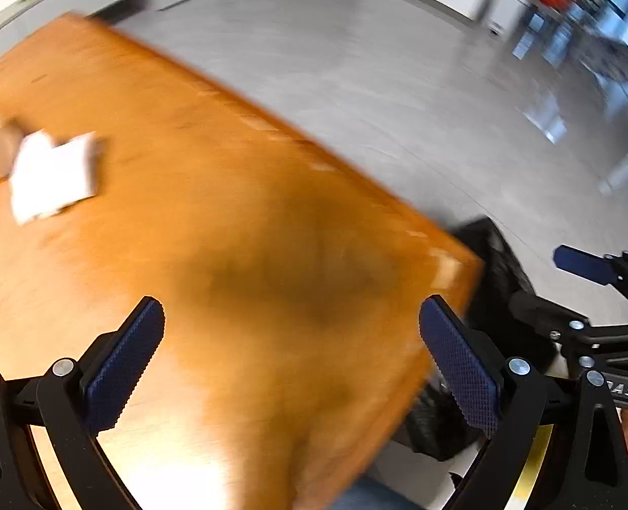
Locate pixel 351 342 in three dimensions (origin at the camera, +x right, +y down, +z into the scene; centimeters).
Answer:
(2.3, 5.3, 18.4)

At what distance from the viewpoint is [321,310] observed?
0.188m

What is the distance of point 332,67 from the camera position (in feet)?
3.016

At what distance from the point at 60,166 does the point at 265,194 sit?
0.158m

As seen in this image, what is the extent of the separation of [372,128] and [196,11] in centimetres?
99.5

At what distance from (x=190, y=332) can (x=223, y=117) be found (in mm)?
171

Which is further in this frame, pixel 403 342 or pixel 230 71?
pixel 230 71

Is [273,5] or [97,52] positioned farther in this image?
[273,5]

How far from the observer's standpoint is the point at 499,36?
4.581 ft

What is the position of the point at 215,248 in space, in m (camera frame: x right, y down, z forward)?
(-0.062, -0.003, 0.192)

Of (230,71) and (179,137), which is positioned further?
(230,71)

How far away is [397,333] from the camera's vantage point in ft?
0.623

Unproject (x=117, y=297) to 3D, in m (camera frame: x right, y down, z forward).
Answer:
(-0.123, 0.030, 0.169)

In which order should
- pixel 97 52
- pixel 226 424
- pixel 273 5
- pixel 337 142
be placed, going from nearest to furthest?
pixel 226 424 → pixel 97 52 → pixel 337 142 → pixel 273 5

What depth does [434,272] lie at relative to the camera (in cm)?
21.0

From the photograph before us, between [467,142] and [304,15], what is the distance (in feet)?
2.855

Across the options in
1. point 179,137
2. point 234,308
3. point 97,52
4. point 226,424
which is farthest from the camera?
point 97,52

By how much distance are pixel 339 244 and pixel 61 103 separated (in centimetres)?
31.1

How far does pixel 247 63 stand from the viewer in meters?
0.873

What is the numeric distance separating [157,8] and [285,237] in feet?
4.886

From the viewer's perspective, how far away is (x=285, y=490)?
0.144 m

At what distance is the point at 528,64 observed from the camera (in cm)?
132.3

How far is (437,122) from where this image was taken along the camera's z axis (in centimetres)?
88.9
